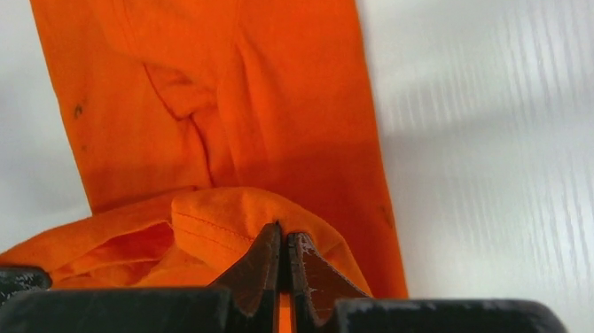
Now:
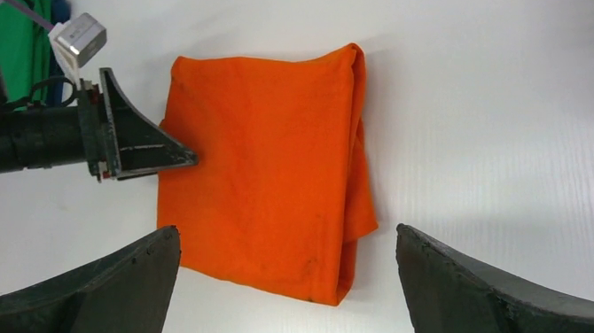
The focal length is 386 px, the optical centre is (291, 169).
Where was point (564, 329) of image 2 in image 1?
on the gripper
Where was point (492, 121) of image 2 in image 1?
[548, 96]
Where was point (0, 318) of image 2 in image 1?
on the gripper
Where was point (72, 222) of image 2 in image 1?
out of view
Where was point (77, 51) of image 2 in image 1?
out of view
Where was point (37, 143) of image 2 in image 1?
moved
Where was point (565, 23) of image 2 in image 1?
out of view
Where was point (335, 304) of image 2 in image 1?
out of view
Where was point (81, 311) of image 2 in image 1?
on the gripper
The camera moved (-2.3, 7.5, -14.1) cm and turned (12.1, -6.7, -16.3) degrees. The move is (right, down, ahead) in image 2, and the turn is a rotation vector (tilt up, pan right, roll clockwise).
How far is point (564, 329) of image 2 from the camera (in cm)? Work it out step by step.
Same point in image 1: it moves with the camera, so can't triangulate
Depth ~ 5.7 cm
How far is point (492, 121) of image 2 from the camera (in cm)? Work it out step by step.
Same point in image 1: (548, 96)
Lens distortion: small
With the camera's turn undone = (548, 96) rotated by (-12.1, 6.7, 16.3) degrees = (619, 263)
Shift in y = 263 - 121 = 142 px
Pixels from centre = 263 - 169 = 94 px
Depth = (focal length * move down - pixels from centre * move ahead) / shift = (386 * 7.5 - 94 * (-14.1)) / 142 = (2895 - (-1325.4)) / 142 = 4220.4 / 142 = 29.7 cm
